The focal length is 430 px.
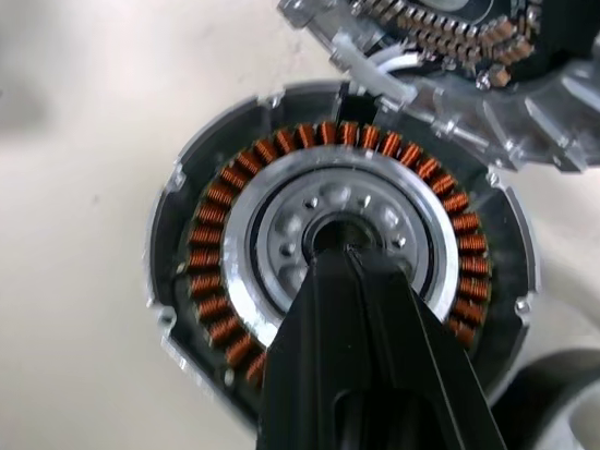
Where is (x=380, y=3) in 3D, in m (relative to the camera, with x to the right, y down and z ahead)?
(0.017, -0.048, 0.092)

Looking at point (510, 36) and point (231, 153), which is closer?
point (510, 36)

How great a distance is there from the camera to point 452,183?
0.12 m

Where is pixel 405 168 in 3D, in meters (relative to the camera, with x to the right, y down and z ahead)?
(0.030, -0.016, 0.123)

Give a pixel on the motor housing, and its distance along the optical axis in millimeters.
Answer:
[225,280], 108 millimeters

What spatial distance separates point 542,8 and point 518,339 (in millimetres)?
75

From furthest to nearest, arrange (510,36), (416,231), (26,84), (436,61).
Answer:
(26,84) → (416,231) → (436,61) → (510,36)

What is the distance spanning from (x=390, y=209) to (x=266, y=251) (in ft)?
0.12

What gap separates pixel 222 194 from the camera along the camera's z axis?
0.12m

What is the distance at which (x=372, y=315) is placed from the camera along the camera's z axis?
6.6 centimetres

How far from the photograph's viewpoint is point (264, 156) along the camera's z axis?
0.12 metres

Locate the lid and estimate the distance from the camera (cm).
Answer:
[464,17], 8.1 cm

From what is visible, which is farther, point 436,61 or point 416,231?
point 416,231

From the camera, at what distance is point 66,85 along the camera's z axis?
14.8 centimetres

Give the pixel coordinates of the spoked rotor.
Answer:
(563, 372)

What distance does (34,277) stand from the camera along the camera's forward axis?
0.13 metres

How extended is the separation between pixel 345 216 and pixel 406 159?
0.086 feet

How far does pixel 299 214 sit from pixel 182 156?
1.33 inches

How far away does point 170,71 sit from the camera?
15.3cm

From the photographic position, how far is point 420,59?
3.86 inches
